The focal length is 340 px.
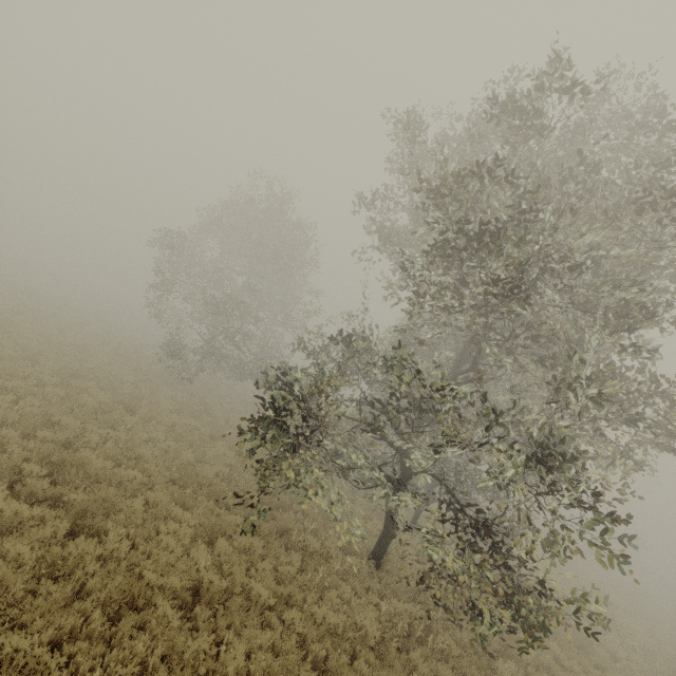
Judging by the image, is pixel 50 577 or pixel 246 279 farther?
pixel 246 279

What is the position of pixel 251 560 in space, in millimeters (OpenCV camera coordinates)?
(-2105, 5437, 8266)

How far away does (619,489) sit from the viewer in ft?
22.4

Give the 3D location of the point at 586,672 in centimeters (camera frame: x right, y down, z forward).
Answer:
(772, 1038, 1049)

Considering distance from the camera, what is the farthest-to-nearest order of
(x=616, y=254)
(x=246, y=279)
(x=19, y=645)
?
(x=246, y=279) > (x=616, y=254) > (x=19, y=645)

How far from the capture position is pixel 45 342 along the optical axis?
55.3 ft

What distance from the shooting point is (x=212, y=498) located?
10055mm

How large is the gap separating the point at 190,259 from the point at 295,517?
22025 mm

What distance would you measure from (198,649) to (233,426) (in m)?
14.2

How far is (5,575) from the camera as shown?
4.73 m

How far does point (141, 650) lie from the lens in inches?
196

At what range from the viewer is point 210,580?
22.0ft

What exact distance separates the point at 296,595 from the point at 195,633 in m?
2.27

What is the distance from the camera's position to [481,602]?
21.4 feet

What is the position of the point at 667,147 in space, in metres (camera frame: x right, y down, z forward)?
(8.24, -4.78, 8.47)

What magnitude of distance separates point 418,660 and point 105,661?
629cm

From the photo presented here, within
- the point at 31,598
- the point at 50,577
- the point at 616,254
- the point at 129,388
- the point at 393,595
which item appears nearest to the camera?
the point at 31,598

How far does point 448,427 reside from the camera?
550 centimetres

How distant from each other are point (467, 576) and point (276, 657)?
13.0 feet

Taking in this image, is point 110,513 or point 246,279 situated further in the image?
point 246,279

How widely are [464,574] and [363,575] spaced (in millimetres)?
3554

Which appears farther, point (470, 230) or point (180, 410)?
point (180, 410)
